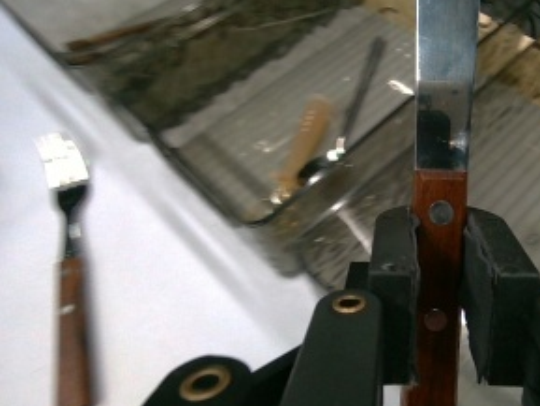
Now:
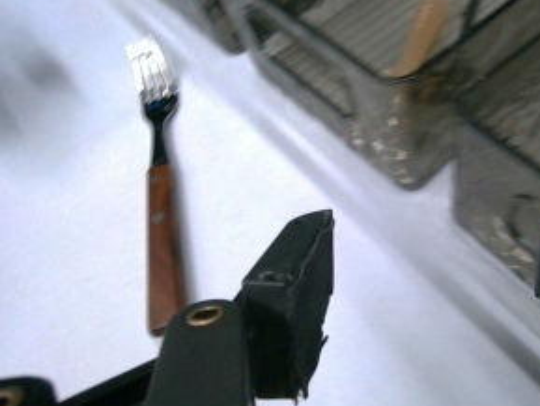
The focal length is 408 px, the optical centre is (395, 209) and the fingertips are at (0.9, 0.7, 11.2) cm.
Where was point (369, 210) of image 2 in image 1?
[256, 296]
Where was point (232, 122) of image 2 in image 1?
[140, 211]
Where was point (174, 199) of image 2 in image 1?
[83, 289]
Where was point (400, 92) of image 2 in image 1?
[259, 231]
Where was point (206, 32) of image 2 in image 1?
[117, 119]
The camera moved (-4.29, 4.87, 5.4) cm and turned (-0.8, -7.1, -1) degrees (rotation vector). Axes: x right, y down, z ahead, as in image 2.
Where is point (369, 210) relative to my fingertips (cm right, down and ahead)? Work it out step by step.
In image 1: (256, 296)
Lens distortion: small
Without the rotation = (256, 296) rotated by (0.8, 7.1, 1) degrees = (309, 285)
Shift in y = 285 - 210 = 75 px
Pixels from centre = 285 - 209 = 76 px
Depth = (focal length · move down - pixels from centre · move ahead) / shift = (408 · 4.87 - 76 · 5.4) / 75 = (1986.96 - 410.4) / 75 = 1576.56 / 75 = 21.0 cm
Right of the camera = (x - centre x) · depth / focal length = (369 - 395) · 21.0 / 408 = -1.3 cm
Down from the camera = (y - centre y) · depth / focal length = (210 - 209) · 21.0 / 408 = 0.1 cm
Offset = (right, down, depth) - fingertips = (-1.3, 0.1, 21.0) - (0.9, 0.7, 11.2) = (-2.2, -0.6, 9.8) cm
Between the fingers? no
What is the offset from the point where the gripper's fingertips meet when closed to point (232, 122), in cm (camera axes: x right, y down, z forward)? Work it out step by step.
In image 1: (140, 211)
Lens distortion: small
Without the rotation = (140, 211) rotated by (0.8, 7.1, 1) degrees = (206, 202)
Shift in y = 202 - 122 = 80 px
Pixels from centre = 202 - 209 = -7 px
Depth = (focal length · move down - pixels from centre · move ahead) / shift = (408 · 4.87 - (-7) · 5.4) / 80 = (1986.96 - (-37.8)) / 80 = 2024.76 / 80 = 25.3 cm
Right of the camera = (x - centre x) · depth / focal length = (232 - 395) · 25.3 / 408 = -10.1 cm
Down from the camera = (y - centre y) · depth / focal length = (122 - 209) · 25.3 / 408 = -5.4 cm
Offset = (right, down, depth) - fingertips = (-10.1, -5.4, 25.3) - (0.9, 0.7, 11.2) = (-11.0, -6.1, 14.1) cm
Between the fingers? no
